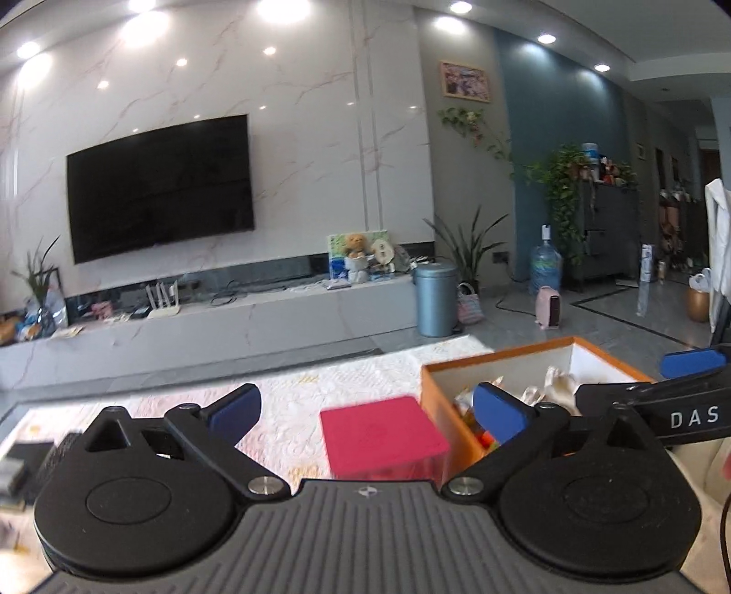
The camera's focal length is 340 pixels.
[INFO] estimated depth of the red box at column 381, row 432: 32cm
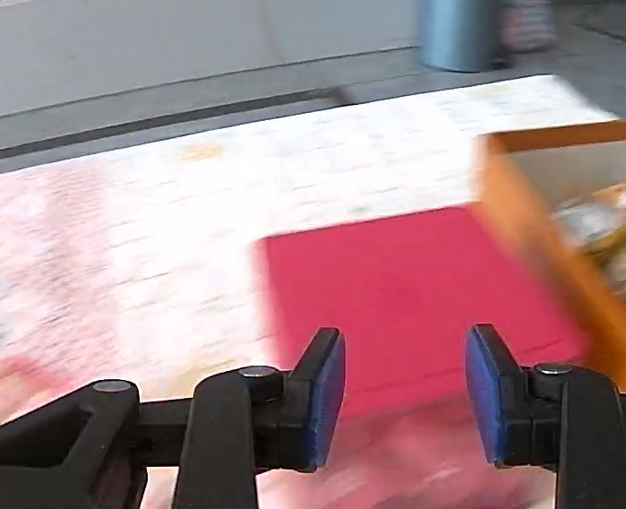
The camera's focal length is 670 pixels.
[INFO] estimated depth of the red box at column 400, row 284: 28cm
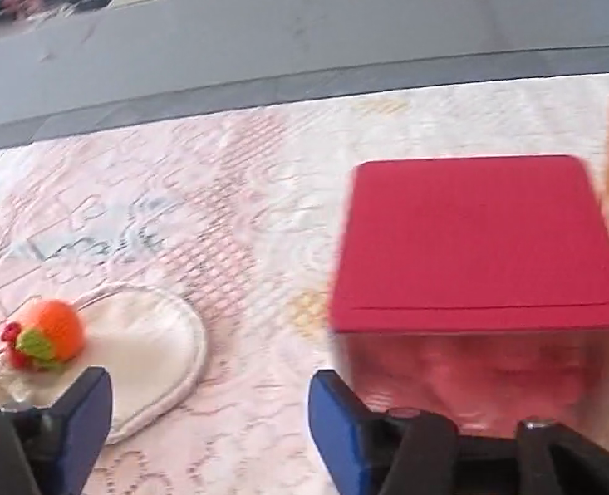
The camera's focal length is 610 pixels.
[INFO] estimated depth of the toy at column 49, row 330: 36cm
